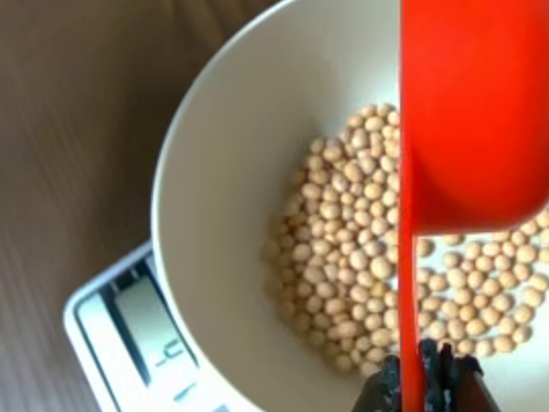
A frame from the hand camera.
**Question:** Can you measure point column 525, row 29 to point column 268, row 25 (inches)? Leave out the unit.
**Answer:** 6.1

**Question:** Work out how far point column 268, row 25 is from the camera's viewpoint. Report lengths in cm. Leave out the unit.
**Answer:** 23.7

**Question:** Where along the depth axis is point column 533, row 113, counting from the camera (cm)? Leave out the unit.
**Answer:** 9.3

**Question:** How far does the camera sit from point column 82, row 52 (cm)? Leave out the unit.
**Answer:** 37.5

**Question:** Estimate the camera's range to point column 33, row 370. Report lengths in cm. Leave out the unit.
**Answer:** 31.7

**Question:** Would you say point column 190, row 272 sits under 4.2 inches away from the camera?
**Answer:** Nope.

